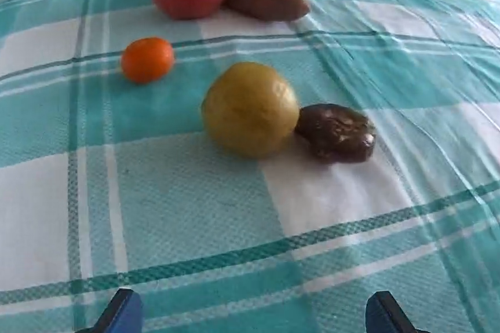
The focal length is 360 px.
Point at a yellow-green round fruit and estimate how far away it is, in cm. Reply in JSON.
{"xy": [251, 105], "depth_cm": 16.0}
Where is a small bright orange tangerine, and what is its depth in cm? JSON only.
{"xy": [148, 58], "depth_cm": 20.1}
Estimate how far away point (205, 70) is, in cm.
23.0
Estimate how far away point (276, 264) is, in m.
0.157
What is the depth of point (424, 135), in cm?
21.8
